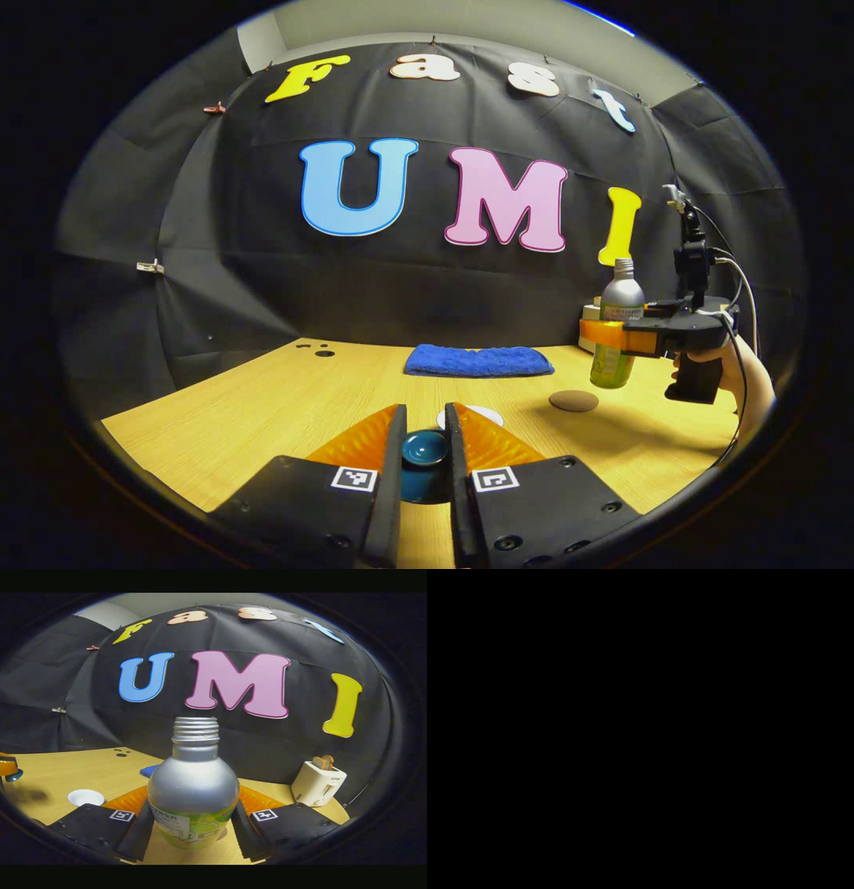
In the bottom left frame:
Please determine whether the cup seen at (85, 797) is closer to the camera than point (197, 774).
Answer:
no
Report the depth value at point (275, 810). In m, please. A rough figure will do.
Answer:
0.08 m.
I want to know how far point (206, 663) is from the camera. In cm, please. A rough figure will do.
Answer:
Roughly 52 cm.
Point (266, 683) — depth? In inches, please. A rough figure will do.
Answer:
Approximately 18 in.
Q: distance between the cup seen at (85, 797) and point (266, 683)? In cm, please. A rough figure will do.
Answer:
Estimated: 66 cm.
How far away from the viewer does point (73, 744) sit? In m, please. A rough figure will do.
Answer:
0.61 m.
